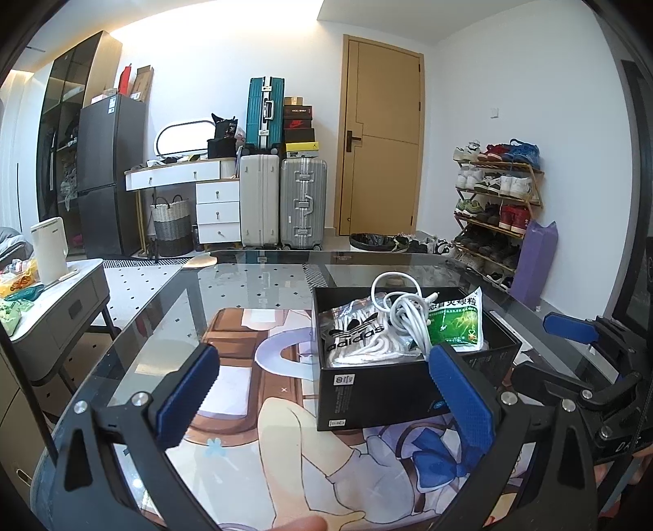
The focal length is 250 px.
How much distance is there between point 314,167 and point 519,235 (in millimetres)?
1440

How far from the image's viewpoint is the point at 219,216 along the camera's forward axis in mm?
1729

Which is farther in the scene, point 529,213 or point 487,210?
point 487,210

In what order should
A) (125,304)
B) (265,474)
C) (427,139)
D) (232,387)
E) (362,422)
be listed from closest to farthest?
(265,474), (362,422), (232,387), (125,304), (427,139)

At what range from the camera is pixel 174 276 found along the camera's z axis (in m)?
0.43

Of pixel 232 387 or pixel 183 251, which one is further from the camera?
pixel 183 251

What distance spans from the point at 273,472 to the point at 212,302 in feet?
0.89

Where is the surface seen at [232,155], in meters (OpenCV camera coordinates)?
(-0.694, -0.873, 1.651)

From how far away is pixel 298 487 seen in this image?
121 millimetres

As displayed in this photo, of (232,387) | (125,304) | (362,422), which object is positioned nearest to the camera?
(362,422)

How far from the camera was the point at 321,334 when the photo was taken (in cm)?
18.8

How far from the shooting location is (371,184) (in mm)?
2346

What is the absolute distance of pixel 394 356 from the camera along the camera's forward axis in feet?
0.48

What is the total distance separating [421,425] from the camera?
6.77 inches

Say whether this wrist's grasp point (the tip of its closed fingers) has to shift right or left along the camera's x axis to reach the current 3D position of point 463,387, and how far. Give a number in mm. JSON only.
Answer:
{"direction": "right", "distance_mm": 51}

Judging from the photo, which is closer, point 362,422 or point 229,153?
point 362,422

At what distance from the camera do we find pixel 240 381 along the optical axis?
212 mm

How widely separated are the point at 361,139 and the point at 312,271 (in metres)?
2.11

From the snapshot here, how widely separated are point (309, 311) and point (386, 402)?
198 mm

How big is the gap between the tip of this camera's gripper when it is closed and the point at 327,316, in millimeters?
107

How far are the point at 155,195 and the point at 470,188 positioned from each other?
2.55 meters

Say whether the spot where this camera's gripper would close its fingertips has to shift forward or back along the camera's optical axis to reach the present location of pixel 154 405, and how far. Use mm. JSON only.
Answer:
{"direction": "back", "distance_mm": 74}

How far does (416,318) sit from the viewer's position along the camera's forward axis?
6.19 inches

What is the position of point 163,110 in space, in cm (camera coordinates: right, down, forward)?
(-148.5, -147.5, 158.7)

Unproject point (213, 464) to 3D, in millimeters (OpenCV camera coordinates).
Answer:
(-80, 138, 127)

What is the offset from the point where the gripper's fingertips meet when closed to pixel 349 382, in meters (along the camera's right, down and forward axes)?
(0.016, 0.035, 0.016)

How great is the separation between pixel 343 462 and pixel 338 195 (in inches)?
92.64
